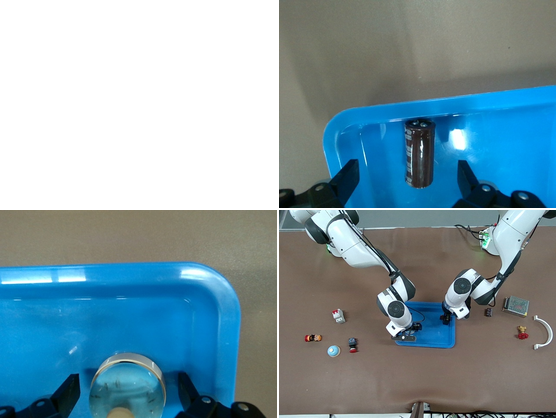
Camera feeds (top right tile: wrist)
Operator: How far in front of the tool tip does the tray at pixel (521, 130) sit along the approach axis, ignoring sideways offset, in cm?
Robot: 1.5 centimeters
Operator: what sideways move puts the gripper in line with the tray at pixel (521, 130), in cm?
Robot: 11.9 centimeters to the right
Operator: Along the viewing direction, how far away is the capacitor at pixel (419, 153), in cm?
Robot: 15.5 centimeters
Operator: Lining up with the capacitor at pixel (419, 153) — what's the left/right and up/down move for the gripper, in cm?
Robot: 1.1 centimeters to the right, 1.9 centimeters up
